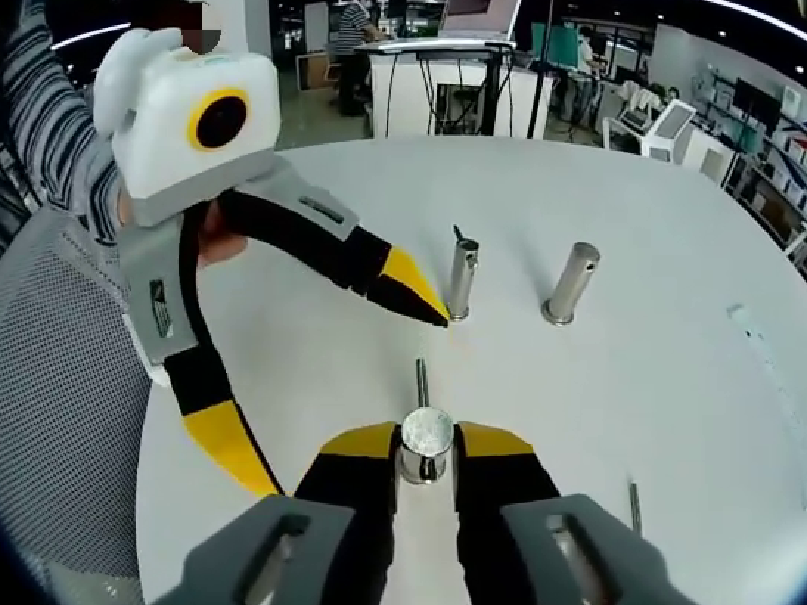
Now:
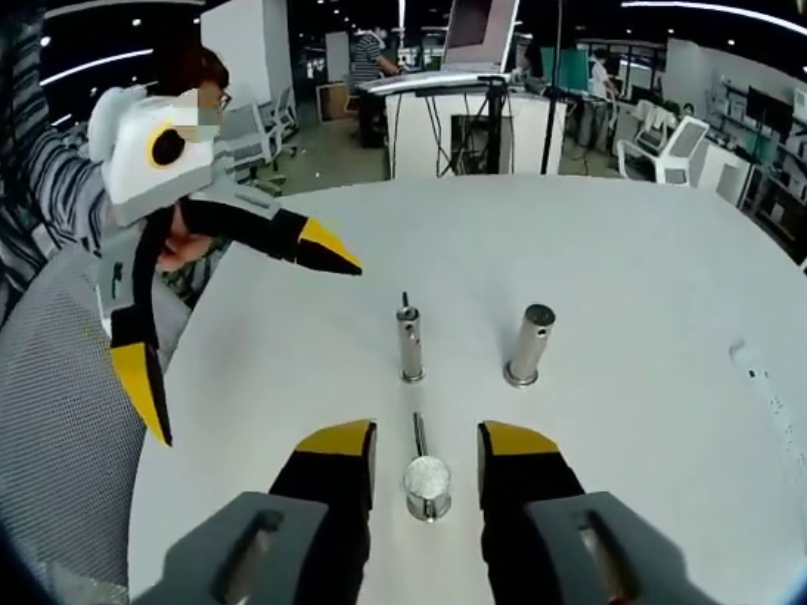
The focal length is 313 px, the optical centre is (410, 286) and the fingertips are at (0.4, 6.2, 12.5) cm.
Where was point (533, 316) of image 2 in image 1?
[582, 252]
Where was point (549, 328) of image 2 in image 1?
[595, 264]
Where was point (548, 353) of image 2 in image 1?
[586, 292]
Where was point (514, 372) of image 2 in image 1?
[553, 310]
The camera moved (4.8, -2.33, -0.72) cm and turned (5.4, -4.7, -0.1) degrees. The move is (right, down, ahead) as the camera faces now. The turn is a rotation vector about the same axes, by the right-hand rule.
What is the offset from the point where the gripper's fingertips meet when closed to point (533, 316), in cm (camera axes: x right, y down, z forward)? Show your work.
In image 1: (582, 252)
Lens distortion: too large to triangulate
Estimated depth ≈ 17.7 cm
Right of the camera ≈ 7.4 cm
Down from the camera ≈ 1.8 cm
Offset = (right, down, depth) - fingertips = (7.4, 1.8, 17.7) - (0.4, 6.2, 12.5) = (7.0, -4.4, 5.2) cm
Would the fingertips close on that exact spot? no
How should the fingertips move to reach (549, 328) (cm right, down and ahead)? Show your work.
In image 1: (595, 264)
Lens distortion: too large to triangulate
Estimated depth ≈ 17.3 cm
Right of the camera ≈ 8.3 cm
Down from the camera ≈ 2.5 cm
Offset = (right, down, depth) - fingertips = (8.3, 2.5, 17.3) - (0.4, 6.2, 12.5) = (7.9, -3.7, 4.8) cm
Would the fingertips close on that exact spot? no
